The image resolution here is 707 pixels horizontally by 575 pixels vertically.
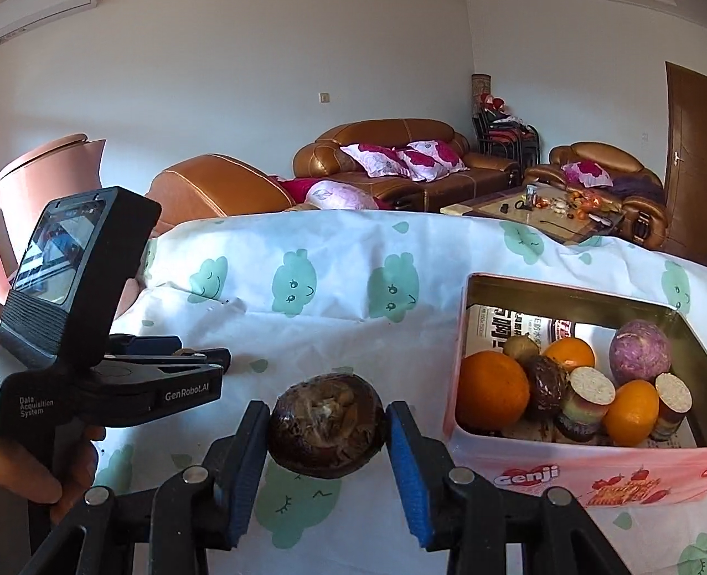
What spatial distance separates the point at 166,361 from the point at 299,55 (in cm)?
288.9

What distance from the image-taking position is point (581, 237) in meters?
1.320

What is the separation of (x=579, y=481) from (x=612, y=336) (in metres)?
0.164

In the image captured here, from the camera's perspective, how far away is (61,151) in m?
0.225

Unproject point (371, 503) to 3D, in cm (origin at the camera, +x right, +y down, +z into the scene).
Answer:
(1.0, 10.3, 14.0)

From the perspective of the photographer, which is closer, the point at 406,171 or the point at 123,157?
the point at 123,157

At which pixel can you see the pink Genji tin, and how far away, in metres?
(598, 476), 0.106 metres

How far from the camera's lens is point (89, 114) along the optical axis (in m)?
1.442

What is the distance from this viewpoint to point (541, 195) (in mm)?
1846

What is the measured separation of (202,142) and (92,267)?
7.866 ft

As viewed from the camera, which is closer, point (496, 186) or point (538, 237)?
point (538, 237)

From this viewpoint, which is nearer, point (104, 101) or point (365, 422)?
point (365, 422)

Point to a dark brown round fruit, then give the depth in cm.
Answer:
[327, 426], 9.9 cm

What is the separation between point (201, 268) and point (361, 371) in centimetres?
21.0

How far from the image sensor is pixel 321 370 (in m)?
0.227

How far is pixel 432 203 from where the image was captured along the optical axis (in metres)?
2.285

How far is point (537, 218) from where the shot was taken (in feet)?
4.959

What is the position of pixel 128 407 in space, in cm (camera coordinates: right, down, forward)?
(-9.0, 4.6, 10.8)

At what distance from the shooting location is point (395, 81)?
2.987 meters
